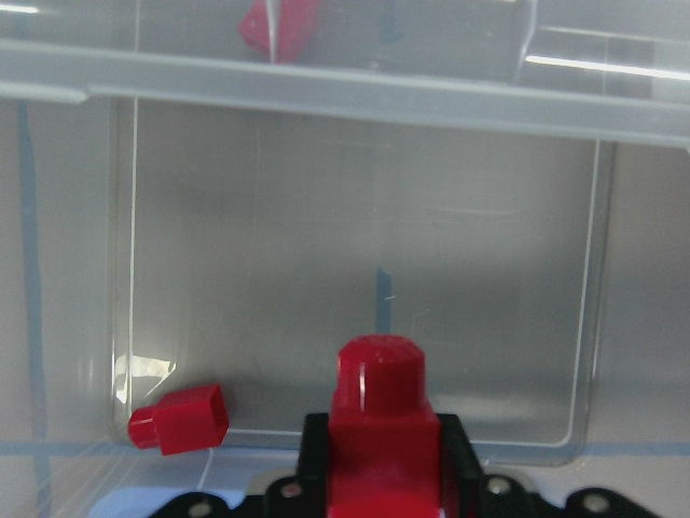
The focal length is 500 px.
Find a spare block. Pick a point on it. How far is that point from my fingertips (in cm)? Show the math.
Where the fingertips would meet: pixel (386, 440), depth ~ 16.0 cm
Spare block: pixel (178, 420), depth ~ 30.5 cm
Forward = object depth - fingertip depth = 30.5 - 16.0 = 14.5 cm
Right of the fingertips ~ -11.6 cm
Down from the fingertips ~ 4.0 cm
Straight-line distance = sqrt(forward**2 + right**2 + down**2) = sqrt(14.5**2 + (-11.6)**2 + 4.0**2) = 19.0 cm
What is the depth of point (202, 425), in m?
0.306
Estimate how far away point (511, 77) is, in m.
0.315
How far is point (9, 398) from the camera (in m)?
0.333
